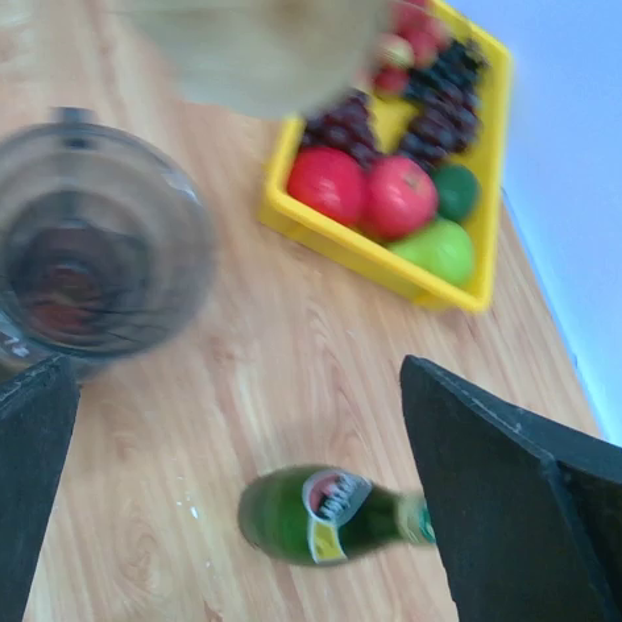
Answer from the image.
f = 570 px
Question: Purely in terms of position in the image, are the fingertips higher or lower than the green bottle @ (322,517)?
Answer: Higher

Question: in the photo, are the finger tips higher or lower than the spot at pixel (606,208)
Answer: Lower

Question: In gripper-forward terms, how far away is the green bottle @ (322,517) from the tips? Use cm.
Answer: Around 3.6 centimetres

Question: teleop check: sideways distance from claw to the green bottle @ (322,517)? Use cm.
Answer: 5.2 centimetres right

